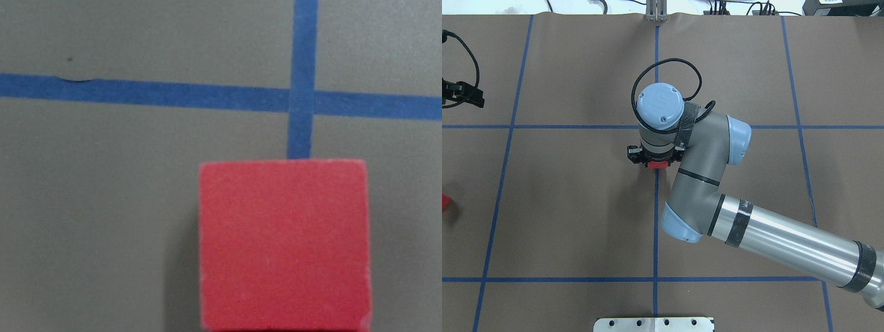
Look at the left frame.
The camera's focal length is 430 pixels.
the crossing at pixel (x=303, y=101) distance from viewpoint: 18 cm
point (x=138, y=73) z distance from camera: 19 cm
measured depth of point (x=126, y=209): 18 cm
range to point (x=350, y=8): 18 cm
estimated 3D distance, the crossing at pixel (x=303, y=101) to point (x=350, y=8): 4 cm
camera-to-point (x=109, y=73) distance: 19 cm
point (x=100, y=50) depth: 19 cm
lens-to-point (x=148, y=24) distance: 19 cm
